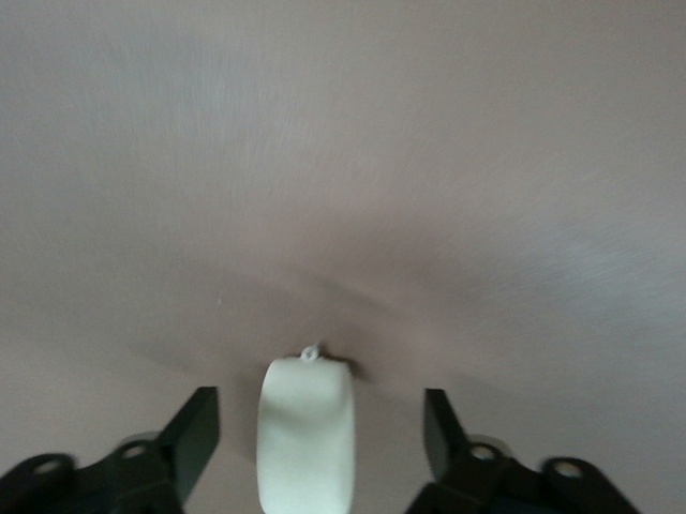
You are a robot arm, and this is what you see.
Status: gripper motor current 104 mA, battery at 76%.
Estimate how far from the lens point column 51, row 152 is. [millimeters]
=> Roughly 169 mm.
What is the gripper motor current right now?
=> 104 mA.
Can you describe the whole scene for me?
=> A pale, rounded white object with a small loop at its top end lies on a plain, slightly shiny greyish-beige surface. Two black gripper fingers reach in from the bottom left and bottom right, one on either side of it. The rest of the surface is empty, with soft shadows and faint reflections.
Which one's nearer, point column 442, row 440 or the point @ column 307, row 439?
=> Point column 442, row 440 sits closer.
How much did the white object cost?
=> I can't tell its price from a photo.
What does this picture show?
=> It shows a white object with a small loop at one end, lying on a plain greyish-beige surface between two black gripper fingers.
